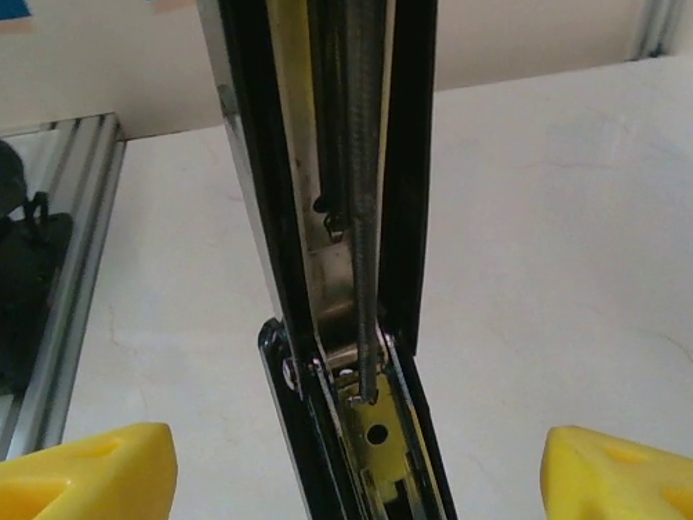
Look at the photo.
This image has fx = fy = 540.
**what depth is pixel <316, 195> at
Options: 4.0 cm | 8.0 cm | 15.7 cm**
8.0 cm

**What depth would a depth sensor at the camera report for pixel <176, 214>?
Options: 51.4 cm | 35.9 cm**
51.4 cm

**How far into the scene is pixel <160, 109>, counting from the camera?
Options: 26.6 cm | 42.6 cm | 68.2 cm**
68.2 cm

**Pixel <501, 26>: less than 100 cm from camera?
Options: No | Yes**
Yes

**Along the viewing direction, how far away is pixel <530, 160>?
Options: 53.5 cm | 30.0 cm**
53.5 cm

